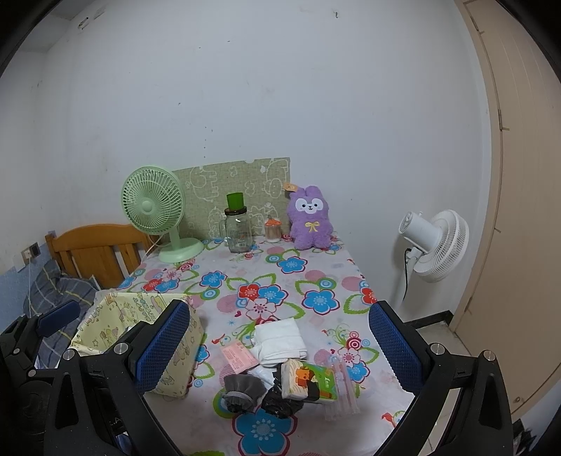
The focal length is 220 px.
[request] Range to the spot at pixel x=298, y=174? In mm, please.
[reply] 747 millimeters
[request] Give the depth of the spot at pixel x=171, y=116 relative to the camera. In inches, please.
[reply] 25.1 inches
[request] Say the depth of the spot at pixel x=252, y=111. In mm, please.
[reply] 651 millimeters
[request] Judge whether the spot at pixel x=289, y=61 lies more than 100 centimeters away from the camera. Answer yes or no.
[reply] No
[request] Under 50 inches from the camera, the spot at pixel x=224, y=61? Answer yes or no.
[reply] Yes
